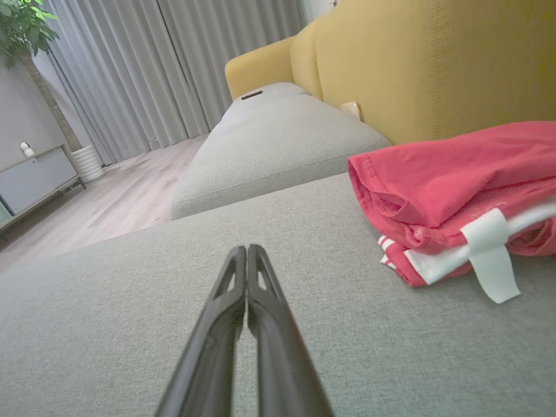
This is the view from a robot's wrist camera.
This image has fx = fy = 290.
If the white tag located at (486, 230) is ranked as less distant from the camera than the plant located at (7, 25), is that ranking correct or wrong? Correct
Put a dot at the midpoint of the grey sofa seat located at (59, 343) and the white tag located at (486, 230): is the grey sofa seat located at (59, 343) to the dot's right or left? Left
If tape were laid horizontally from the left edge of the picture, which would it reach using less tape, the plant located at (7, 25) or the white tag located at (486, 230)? The plant
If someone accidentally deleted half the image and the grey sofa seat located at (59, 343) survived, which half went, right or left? Right
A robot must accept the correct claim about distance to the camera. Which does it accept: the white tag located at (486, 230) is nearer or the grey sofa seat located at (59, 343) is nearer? The white tag is nearer
